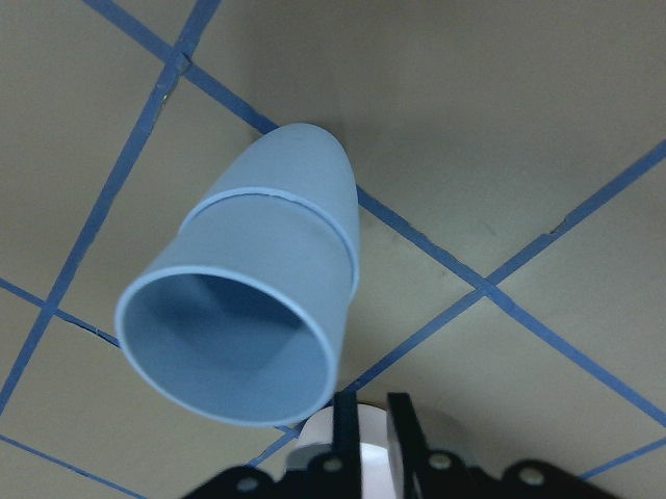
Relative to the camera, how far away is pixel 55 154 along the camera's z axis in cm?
30.7

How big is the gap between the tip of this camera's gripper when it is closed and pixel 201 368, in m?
0.076

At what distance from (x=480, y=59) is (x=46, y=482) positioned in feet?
2.119

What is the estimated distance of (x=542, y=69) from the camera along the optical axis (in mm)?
247

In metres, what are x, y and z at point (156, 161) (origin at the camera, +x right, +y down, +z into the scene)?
(-0.111, -0.055, 0.302)

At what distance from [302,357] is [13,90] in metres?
0.239

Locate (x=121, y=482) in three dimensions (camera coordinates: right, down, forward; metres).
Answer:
(-0.243, 0.266, 0.548)

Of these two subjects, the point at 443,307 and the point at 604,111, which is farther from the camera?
the point at 443,307

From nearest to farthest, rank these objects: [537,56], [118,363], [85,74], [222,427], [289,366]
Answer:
[289,366], [537,56], [85,74], [118,363], [222,427]

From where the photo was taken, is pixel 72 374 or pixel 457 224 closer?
pixel 457 224

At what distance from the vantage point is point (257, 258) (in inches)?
6.07

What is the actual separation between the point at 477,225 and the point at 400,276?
6.3 cm

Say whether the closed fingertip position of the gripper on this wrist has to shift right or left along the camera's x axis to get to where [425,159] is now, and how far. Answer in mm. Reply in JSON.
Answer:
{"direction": "right", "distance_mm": 41}

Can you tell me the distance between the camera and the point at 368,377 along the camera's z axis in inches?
15.65

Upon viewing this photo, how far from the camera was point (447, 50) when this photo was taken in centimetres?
24.6

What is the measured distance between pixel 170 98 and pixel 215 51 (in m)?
0.040

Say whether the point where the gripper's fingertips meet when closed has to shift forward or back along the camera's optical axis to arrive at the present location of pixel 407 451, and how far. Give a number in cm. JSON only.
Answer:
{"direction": "back", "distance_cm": 3.9}

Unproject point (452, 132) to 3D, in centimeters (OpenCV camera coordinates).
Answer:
(6.5, -6.6, 27.1)

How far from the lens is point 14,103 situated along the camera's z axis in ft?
0.948

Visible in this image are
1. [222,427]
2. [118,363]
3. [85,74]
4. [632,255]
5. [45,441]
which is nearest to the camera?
[85,74]

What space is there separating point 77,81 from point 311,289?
0.214m

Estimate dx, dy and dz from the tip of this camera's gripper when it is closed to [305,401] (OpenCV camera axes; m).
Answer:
(-0.023, 0.000, 0.024)

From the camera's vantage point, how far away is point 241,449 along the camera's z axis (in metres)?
0.480

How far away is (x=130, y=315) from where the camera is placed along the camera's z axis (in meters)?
0.168

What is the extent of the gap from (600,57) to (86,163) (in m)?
0.301

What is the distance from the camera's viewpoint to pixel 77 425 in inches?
19.23

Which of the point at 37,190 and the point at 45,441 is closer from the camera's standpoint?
the point at 37,190
